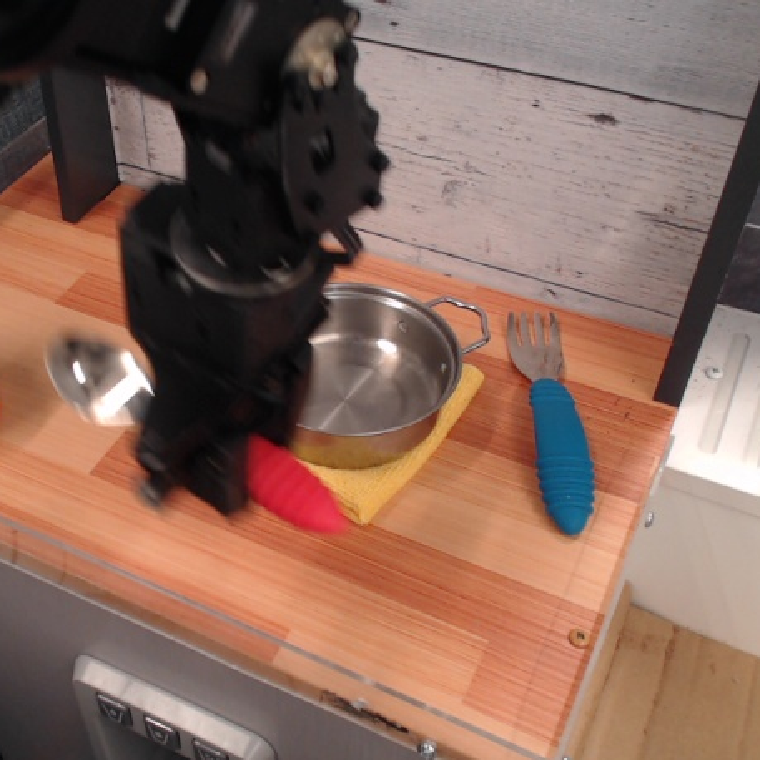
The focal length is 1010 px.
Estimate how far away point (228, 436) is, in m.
0.314
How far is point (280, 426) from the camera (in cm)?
36.5
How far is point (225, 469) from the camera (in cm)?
32.0
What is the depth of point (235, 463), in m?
0.322
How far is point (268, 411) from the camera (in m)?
0.363
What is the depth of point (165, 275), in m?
0.293
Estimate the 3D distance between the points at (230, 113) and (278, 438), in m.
0.175
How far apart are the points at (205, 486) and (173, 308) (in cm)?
7.6
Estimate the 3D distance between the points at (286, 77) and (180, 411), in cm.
11.5
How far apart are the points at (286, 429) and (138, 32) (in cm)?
19.6
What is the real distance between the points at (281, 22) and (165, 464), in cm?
14.2
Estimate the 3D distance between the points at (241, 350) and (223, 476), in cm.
4.7
